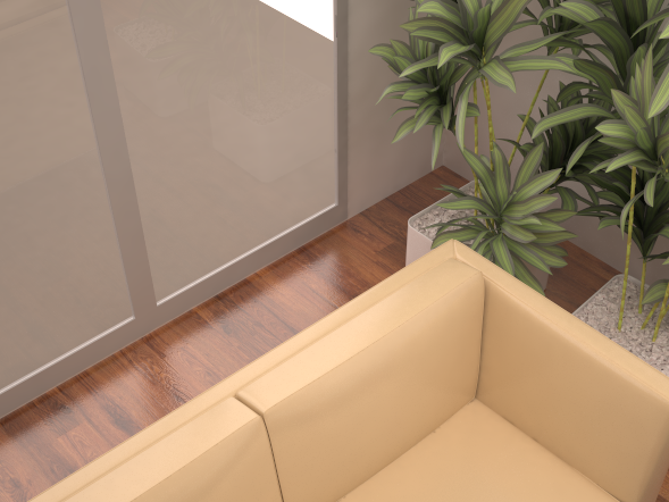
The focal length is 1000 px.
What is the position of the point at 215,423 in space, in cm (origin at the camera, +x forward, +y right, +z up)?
(244, -30, -42)

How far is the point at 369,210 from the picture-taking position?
442 centimetres

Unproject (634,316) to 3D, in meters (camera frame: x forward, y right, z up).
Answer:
(3.51, 1.04, -0.23)

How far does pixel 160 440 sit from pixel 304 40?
69.4 inches

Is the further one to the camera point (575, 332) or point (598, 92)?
point (598, 92)

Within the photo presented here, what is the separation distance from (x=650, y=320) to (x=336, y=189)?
139 cm

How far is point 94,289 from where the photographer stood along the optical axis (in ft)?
11.6

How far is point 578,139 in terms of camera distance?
11.5ft

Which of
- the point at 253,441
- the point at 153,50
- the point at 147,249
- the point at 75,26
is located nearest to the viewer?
the point at 253,441

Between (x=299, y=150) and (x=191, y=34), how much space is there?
0.77 metres

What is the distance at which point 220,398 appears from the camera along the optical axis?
100 inches

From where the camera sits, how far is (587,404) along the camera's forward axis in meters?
2.74

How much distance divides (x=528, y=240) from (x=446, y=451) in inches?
30.7

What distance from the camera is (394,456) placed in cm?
285

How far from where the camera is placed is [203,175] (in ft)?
11.9

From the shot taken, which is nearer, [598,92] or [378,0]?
[598,92]

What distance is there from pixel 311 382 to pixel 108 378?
54.6 inches

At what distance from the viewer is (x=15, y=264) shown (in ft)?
10.6

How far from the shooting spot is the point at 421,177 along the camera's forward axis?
4597 millimetres

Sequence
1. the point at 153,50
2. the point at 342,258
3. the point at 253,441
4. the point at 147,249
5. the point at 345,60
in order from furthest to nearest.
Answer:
the point at 342,258 → the point at 345,60 → the point at 147,249 → the point at 153,50 → the point at 253,441

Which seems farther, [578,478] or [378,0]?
[378,0]

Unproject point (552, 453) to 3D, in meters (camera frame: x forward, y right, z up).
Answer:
(2.91, 0.64, -0.59)

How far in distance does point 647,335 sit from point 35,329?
6.88ft
